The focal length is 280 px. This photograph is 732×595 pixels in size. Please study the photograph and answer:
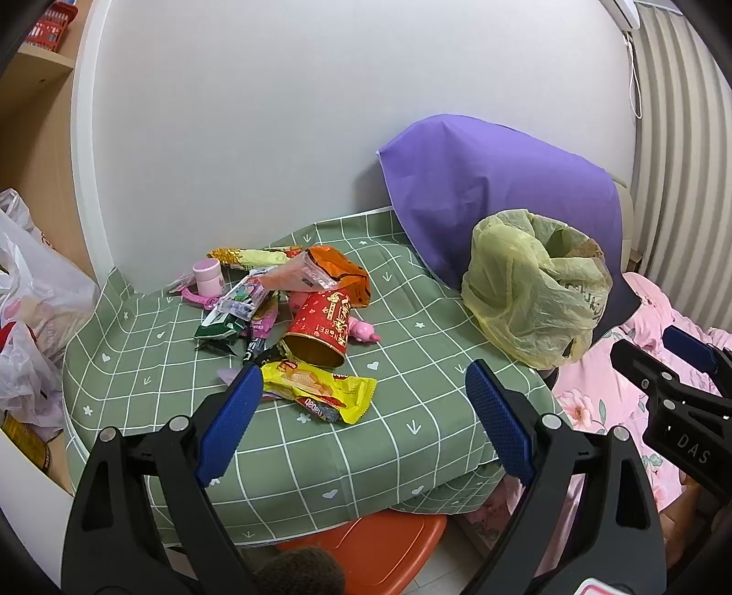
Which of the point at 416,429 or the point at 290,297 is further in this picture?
the point at 290,297

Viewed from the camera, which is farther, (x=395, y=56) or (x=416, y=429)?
(x=395, y=56)

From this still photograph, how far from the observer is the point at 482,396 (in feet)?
0.307

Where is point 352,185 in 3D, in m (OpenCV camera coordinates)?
(-0.018, -0.205, 0.502)

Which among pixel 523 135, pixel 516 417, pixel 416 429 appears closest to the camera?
pixel 516 417

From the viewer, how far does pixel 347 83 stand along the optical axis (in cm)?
39.9

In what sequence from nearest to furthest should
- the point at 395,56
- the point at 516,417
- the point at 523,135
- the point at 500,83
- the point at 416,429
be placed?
the point at 516,417, the point at 416,429, the point at 395,56, the point at 500,83, the point at 523,135

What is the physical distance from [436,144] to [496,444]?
51.7cm

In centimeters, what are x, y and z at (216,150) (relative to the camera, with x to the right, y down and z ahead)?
(-24.1, -23.8, 37.6)

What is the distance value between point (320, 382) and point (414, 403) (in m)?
0.098

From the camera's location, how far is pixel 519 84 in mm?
512

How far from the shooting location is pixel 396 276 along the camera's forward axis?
0.430 meters

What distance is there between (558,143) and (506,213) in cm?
59.3

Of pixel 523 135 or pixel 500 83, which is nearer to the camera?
pixel 500 83

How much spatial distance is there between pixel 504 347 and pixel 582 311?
0.374 ft

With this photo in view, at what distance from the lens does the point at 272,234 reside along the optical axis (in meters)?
0.487

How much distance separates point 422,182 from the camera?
0.483m

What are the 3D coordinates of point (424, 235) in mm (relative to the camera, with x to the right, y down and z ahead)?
(114, -108, 503)

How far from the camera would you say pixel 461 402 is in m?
0.266

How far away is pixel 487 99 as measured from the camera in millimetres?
506

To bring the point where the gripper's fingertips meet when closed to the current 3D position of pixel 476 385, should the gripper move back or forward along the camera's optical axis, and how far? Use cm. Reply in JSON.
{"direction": "back", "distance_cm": 3.0}

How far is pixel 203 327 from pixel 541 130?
0.959m

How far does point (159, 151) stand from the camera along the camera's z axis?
330mm

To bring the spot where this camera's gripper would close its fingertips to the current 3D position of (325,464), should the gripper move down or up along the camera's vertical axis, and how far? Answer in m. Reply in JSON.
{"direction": "down", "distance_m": 0.112}

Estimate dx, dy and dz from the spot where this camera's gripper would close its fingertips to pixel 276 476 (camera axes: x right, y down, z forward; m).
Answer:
(-0.073, 0.120, 0.065)

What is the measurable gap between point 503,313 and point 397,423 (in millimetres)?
195

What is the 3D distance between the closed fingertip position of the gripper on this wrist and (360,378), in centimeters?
16.3
